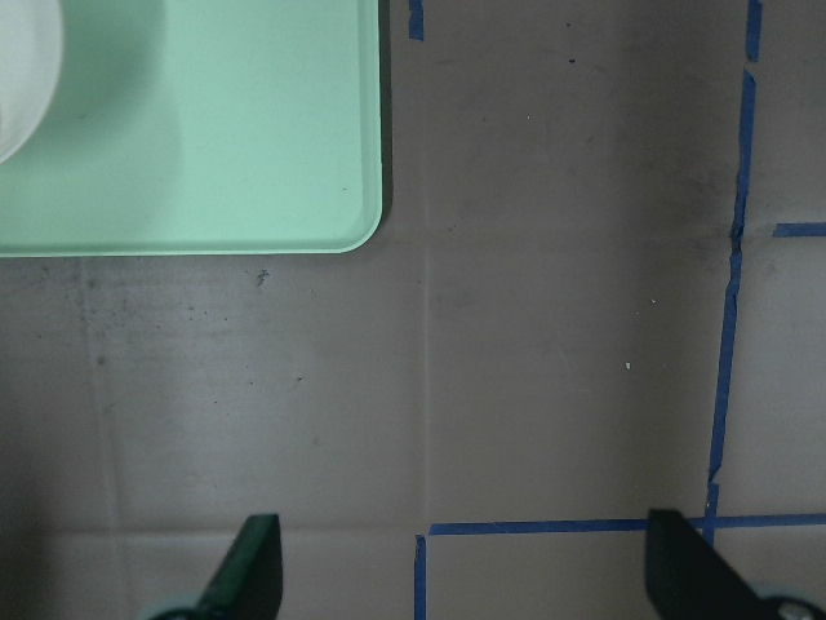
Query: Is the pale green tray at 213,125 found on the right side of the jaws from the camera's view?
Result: no
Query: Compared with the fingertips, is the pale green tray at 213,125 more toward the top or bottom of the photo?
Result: top
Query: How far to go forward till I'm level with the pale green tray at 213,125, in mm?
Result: 270 millimeters
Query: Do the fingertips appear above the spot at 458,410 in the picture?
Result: no
